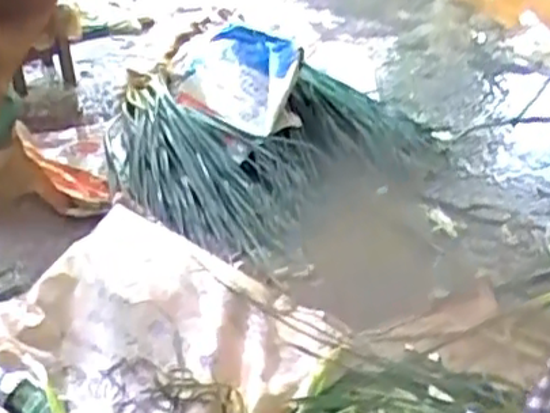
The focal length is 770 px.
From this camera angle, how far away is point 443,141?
1.991 m

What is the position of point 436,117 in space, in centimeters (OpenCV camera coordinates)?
(45.5, -25.1, 219.1)

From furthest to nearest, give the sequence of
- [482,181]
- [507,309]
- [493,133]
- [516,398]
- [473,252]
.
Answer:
[493,133] > [482,181] > [473,252] > [507,309] > [516,398]

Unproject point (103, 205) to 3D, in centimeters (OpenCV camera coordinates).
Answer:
(-34.6, -0.1, 154.7)

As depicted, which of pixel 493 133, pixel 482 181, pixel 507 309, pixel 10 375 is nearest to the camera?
pixel 10 375

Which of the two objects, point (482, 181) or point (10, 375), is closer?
point (10, 375)

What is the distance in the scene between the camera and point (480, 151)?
1.952 meters

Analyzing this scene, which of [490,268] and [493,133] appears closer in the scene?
[490,268]

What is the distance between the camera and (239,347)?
1.106 metres

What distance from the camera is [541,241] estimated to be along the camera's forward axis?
159.8 cm

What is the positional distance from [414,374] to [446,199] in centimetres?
63.7

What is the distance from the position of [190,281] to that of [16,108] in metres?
0.681

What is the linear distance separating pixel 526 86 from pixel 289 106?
2.962 ft

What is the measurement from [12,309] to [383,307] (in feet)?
2.282

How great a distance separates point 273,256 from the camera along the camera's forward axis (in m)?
1.508

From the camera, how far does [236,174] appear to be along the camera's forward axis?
1.642 m

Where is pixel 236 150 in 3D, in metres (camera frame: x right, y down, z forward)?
(-0.084, -0.124, 1.693)

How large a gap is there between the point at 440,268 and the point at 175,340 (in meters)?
0.587

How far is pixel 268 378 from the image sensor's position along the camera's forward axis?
3.536ft

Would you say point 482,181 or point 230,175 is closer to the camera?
point 230,175

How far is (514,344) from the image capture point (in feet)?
4.183

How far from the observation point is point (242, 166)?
5.434 ft

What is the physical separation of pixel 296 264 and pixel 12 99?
0.698 metres
